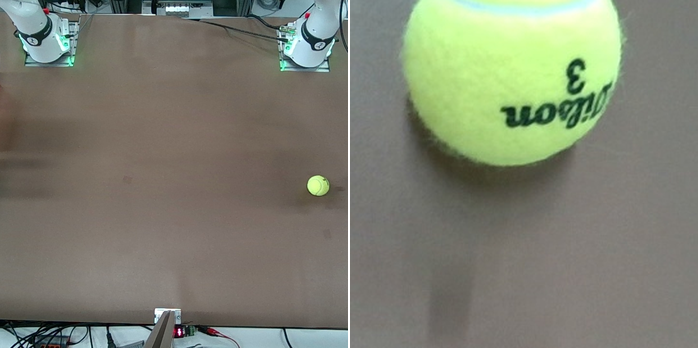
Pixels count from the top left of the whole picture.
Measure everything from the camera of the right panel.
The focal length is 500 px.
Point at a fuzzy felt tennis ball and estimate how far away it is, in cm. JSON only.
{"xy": [513, 51], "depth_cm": 13.6}
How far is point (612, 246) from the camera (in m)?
0.201
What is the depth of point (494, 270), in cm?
19.2
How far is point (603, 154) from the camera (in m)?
0.196
